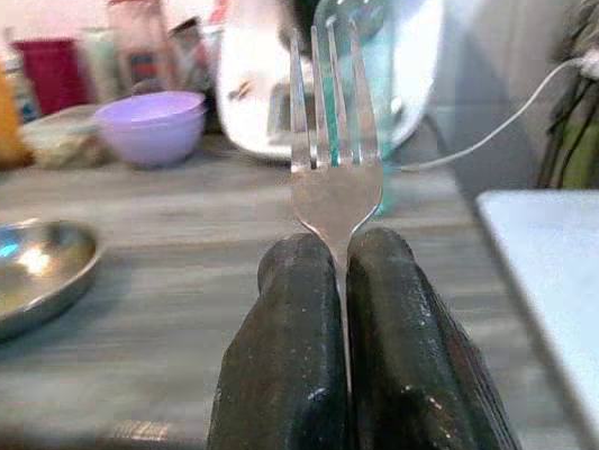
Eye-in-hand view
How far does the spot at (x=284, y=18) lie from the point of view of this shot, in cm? about 63.0 centimeters
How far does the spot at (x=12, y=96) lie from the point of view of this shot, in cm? about 66.4 centimeters
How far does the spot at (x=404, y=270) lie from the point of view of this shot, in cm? about 7.4 centimeters
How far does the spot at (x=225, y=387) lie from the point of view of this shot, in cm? about 6.1 centimeters
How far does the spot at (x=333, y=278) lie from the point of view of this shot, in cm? about 7.7 centimeters
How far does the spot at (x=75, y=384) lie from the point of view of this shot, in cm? about 27.1 centimeters
